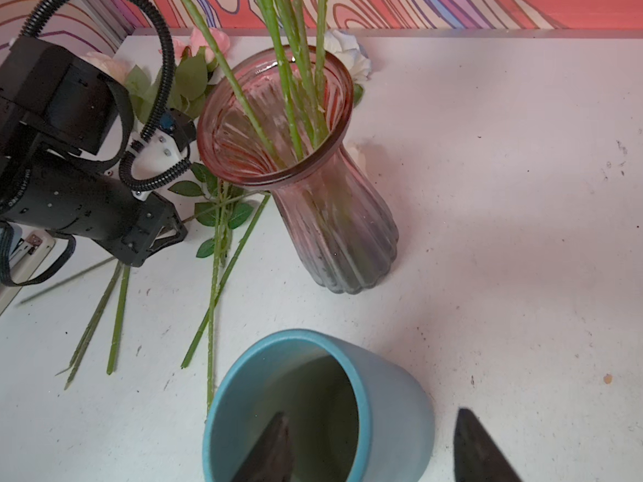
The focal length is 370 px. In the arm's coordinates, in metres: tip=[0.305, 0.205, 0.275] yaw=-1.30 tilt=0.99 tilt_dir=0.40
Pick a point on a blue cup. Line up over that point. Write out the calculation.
Blue cup: pixel (362, 391)
Spot straight below the gripper: (427, 439)
Offset right in the image ≈ -0.013 m
Offset up in the image ≈ 0.013 m
Image right, in the arm's axes = (cos(yaw), sin(yaw)) = (cos(-1.30), sin(-1.30)) = (0.267, -0.964)
Image up, in the arm's axes = (-sin(yaw), cos(yaw)) = (0.964, 0.267)
Move = offset right × image right + offset up × image up = -0.013 × (0.267, -0.964) + 0.013 × (0.964, 0.267) = (0.009, 0.016) m
Goal = tip + move = (0.305, 0.205) + (0.009, 0.016) = (0.314, 0.221) m
Length of the move = √(0.009² + 0.016²) = 0.018 m
Lined up before the move (within 0.02 m)? 0.018 < 0.02, so yes
